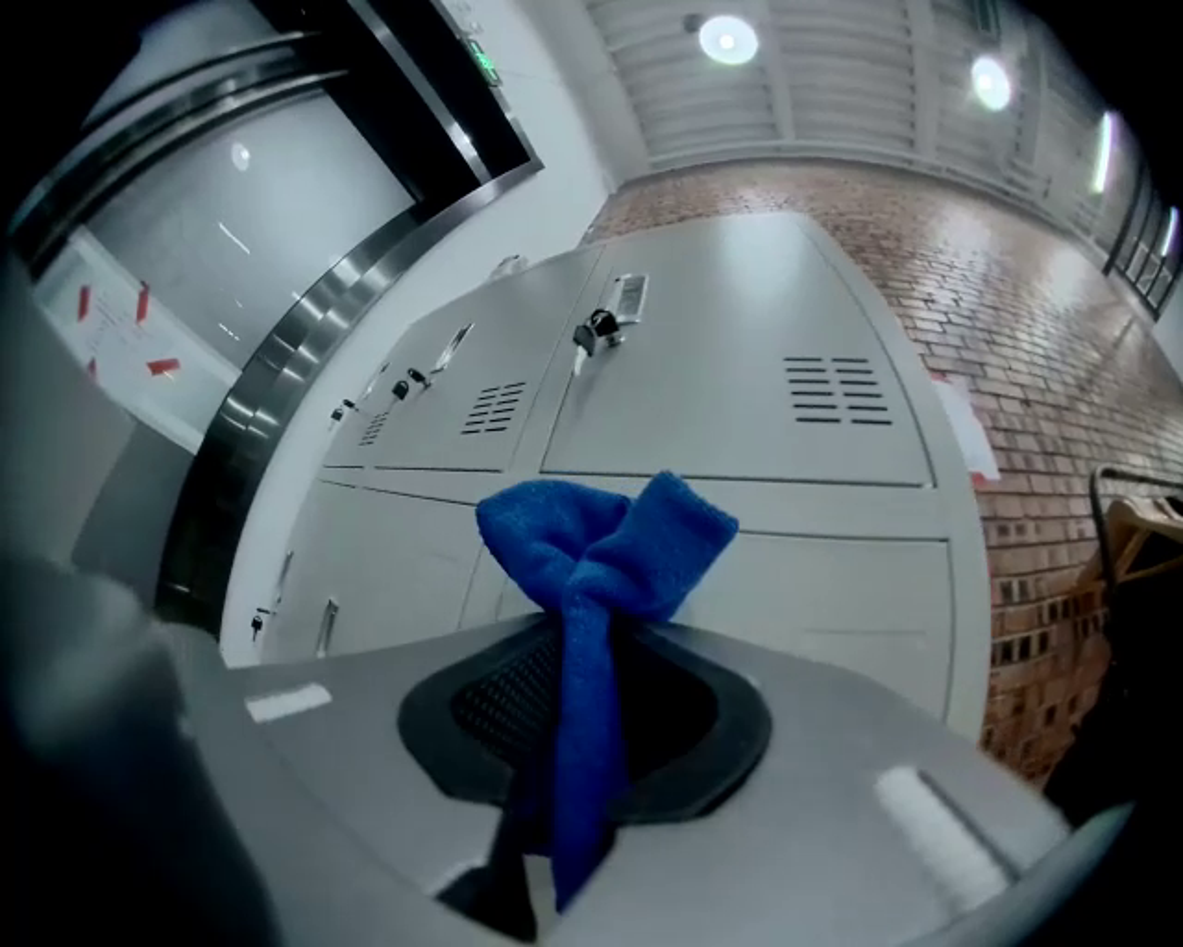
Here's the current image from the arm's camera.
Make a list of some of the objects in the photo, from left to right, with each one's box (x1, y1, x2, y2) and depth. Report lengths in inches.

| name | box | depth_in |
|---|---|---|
| grey metal locker | [264, 483, 481, 660] | 9.3 |
| grey metal locker | [368, 248, 601, 472] | 11.1 |
| grey metal locker | [543, 215, 932, 486] | 7.2 |

